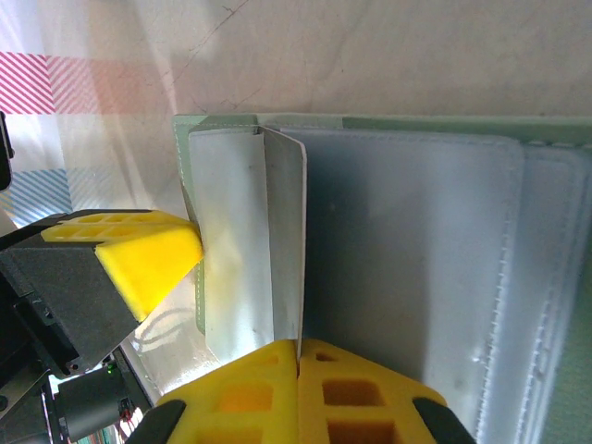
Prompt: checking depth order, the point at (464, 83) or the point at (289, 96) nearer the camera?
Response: The point at (464, 83)

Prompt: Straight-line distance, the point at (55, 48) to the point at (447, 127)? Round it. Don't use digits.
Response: Twenty inches

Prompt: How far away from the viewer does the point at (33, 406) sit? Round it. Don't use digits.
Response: Fourteen inches

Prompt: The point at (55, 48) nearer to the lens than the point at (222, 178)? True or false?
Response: False

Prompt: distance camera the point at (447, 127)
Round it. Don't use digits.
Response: Three inches

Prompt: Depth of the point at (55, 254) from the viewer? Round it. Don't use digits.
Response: Five inches

